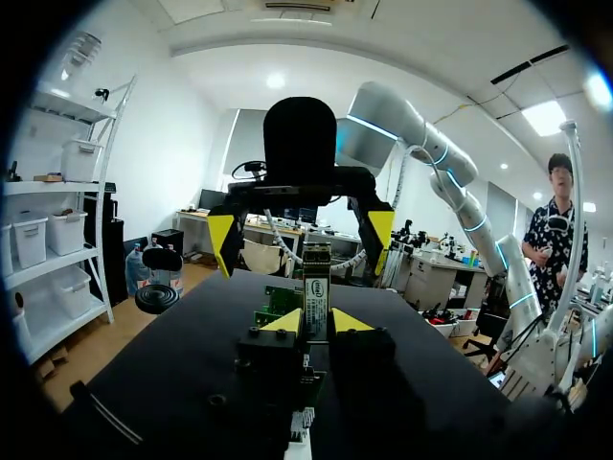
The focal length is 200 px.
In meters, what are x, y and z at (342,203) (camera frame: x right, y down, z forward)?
(0.406, -0.473, 3.061)

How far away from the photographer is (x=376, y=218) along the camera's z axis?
13.8cm

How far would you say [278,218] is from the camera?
293.5cm

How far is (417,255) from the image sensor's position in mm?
2012

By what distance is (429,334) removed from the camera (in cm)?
43.1

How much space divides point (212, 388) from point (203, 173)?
339.3cm

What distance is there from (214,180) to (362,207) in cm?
343.4

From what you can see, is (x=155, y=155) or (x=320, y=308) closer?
(x=320, y=308)

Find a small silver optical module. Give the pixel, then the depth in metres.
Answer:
[316,288], 0.110 metres

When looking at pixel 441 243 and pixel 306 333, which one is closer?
pixel 306 333

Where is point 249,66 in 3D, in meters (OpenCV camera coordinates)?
(-0.764, -1.930, 1.624)

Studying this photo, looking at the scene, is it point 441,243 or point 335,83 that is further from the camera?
point 441,243

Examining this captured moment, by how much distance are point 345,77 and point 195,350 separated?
8.120 feet

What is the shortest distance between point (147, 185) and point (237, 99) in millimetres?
1905

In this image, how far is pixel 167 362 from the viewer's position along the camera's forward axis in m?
0.201

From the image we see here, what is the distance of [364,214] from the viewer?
0.148 m

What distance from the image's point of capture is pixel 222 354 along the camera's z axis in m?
0.276

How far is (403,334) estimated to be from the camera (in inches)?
17.09
